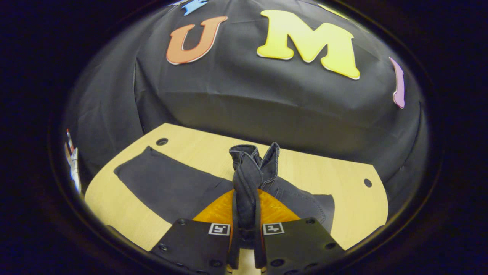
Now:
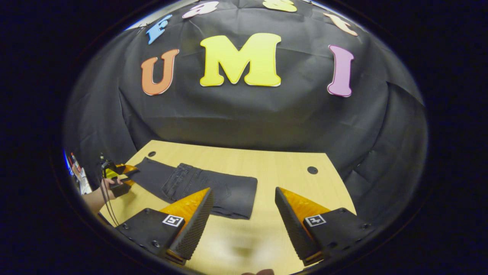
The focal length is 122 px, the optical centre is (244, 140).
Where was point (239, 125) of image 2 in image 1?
[302, 118]
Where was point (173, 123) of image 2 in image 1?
[202, 103]
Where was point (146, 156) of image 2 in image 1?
[152, 144]
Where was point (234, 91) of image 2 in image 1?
[306, 71]
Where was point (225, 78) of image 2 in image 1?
[296, 53]
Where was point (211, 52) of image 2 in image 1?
[276, 24]
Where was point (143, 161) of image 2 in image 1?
[144, 152]
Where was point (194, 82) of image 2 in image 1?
[246, 50]
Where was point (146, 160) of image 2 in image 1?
[149, 151]
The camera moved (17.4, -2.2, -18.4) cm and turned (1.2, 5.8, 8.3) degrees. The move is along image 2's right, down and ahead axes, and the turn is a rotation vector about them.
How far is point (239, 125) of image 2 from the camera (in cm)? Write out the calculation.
In image 1: (302, 118)
Lens distortion: too large to triangulate
Depth by eye ≈ 58.7 cm
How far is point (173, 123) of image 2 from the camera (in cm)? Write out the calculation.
In image 1: (202, 103)
Lens distortion: too large to triangulate
Depth by eye ≈ 62.2 cm
